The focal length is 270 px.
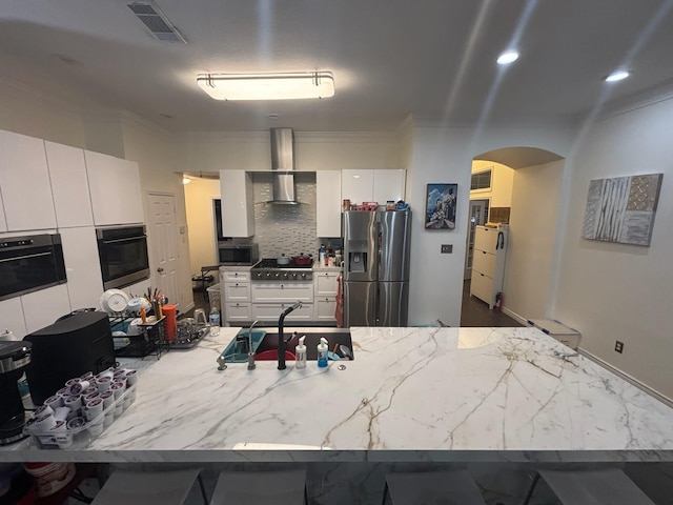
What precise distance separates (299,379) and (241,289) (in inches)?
104

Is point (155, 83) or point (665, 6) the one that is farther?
point (155, 83)

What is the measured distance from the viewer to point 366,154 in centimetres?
407

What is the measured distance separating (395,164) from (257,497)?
13.0 feet

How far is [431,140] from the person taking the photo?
3.30m

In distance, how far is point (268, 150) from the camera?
4051mm

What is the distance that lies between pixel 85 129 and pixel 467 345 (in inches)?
177

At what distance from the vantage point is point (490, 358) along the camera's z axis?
155cm

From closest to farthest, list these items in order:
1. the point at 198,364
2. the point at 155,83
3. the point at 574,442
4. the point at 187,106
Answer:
the point at 574,442, the point at 198,364, the point at 155,83, the point at 187,106

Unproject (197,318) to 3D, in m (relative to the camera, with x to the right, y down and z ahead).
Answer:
(-0.95, 0.45, 1.85)

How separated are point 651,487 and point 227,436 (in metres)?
2.34

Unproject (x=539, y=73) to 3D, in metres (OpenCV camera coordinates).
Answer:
(1.65, -1.45, 2.21)

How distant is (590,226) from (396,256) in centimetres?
213

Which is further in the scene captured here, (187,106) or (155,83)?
(187,106)

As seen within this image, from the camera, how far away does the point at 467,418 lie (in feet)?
3.65

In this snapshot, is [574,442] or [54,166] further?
[54,166]

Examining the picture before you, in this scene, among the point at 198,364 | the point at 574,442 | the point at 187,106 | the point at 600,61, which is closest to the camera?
the point at 574,442

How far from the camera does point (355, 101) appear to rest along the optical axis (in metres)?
2.85

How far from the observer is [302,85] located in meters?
2.34

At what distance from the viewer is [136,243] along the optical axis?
3.17m

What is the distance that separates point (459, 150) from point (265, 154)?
105 inches

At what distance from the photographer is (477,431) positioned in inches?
41.1

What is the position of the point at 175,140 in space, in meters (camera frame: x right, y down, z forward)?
(-2.38, -1.65, 4.03)
